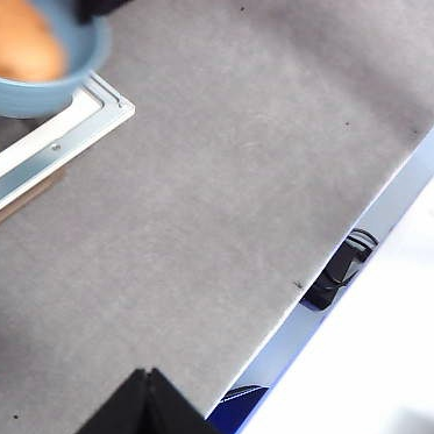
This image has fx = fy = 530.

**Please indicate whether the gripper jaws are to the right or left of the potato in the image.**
right

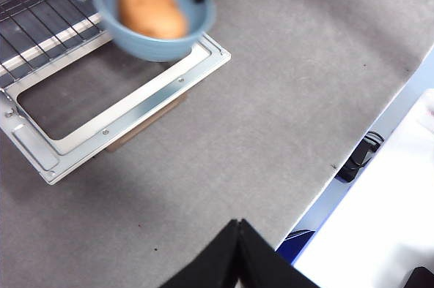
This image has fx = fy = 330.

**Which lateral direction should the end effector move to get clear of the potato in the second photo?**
right

